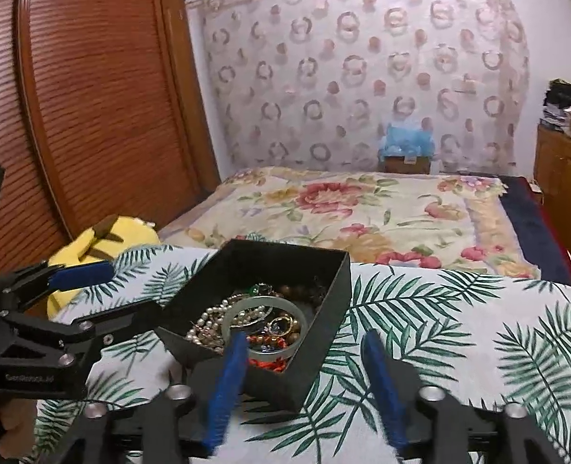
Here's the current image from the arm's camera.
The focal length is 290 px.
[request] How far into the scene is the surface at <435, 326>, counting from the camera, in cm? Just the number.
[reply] 22.2
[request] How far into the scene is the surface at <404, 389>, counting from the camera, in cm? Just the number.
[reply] 7.3
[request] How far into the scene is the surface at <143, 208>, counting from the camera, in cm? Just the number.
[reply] 110.9
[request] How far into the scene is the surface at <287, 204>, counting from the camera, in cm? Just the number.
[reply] 121.0
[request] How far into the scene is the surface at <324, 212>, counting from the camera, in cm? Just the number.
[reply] 109.0
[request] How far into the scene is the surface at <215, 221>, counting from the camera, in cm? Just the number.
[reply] 109.9
